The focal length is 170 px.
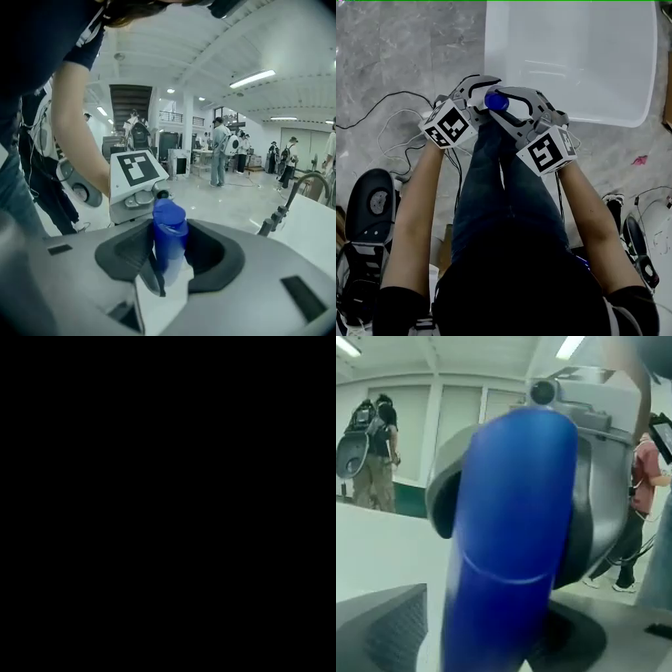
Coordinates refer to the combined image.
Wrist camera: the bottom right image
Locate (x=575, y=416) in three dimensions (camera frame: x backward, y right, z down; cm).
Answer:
(-11.2, 5.2, -6.2)

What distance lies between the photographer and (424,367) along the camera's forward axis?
8.237ft

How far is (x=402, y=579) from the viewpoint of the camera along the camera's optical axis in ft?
2.338

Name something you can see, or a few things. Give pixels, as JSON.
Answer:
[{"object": "bottle", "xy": [505, 552]}]

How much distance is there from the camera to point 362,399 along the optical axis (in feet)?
8.389

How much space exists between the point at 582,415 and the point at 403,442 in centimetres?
379.4

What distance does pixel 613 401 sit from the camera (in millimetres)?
108

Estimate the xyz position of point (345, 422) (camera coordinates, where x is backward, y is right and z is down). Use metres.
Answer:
(-2.575, -3.557, -1.939)

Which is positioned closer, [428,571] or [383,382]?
[428,571]

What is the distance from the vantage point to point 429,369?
2.544m

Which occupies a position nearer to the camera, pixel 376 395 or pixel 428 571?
pixel 428 571

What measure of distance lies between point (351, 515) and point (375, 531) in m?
0.194

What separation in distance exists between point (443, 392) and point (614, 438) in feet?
12.471

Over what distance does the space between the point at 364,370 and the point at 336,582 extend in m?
4.320

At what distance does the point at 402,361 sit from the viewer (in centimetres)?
231.1

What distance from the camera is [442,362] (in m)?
2.505

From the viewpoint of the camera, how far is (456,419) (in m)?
3.056

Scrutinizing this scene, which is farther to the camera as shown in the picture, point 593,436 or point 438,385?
point 438,385
